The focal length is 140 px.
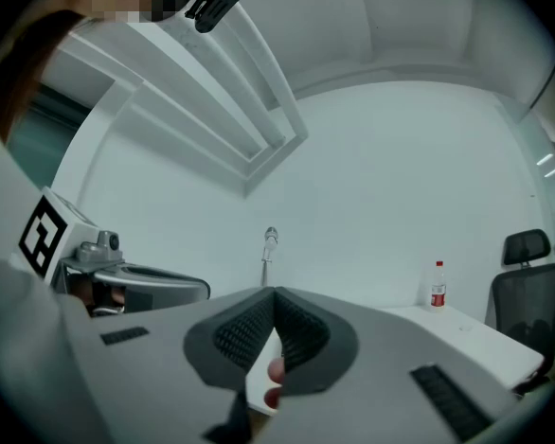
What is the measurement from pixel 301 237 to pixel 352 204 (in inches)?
13.31

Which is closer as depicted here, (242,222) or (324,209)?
(324,209)

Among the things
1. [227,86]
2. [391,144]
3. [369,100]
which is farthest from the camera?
[369,100]

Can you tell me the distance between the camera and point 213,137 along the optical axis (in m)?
0.846

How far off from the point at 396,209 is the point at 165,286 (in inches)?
35.05

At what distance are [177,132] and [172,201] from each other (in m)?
0.409

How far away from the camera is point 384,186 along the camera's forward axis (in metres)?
0.666

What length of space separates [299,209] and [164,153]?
815mm

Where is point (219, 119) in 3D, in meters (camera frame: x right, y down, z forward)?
(-0.396, -0.703, 0.809)

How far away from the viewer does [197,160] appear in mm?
737

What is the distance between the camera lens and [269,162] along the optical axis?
1.045 metres

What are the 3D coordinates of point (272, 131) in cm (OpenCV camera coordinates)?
(-3.3, -63.8, 90.0)

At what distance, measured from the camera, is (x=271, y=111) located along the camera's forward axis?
3.851 feet

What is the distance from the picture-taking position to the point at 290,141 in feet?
3.280

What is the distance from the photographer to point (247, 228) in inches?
39.85

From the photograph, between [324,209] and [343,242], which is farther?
[324,209]

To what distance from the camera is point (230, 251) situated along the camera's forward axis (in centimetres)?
90.1

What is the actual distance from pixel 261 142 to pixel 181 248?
3.209 feet

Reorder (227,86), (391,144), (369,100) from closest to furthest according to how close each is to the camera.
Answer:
(227,86) → (391,144) → (369,100)

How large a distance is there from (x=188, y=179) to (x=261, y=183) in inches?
20.16

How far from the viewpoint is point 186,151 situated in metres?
0.671

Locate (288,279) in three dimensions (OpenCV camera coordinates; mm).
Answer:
(65, 340, 812)

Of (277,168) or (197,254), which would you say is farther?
(277,168)
